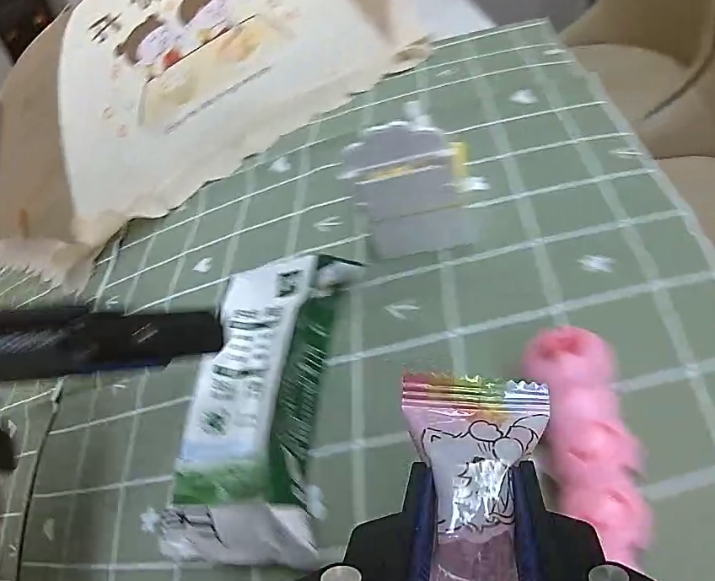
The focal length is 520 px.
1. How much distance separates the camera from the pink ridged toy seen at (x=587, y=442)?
159 millimetres.
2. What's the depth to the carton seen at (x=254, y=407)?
223 millimetres.
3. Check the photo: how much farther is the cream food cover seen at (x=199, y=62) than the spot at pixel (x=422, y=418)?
316 millimetres.
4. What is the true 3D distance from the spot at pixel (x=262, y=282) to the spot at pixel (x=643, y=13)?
1190 millimetres.
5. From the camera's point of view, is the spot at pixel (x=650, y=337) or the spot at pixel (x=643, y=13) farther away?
The spot at pixel (x=643, y=13).
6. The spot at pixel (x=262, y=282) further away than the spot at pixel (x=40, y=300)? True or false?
False.
